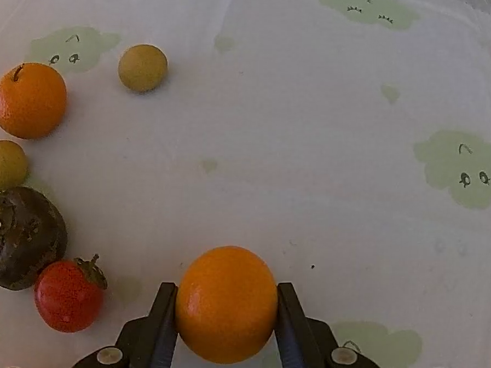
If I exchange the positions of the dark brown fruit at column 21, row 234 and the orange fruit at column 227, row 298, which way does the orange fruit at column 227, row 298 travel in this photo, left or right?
Left
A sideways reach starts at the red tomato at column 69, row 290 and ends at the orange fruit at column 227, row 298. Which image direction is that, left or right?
Right
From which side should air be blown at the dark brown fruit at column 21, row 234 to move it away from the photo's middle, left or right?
Right
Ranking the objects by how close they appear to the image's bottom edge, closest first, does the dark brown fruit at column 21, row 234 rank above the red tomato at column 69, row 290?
No
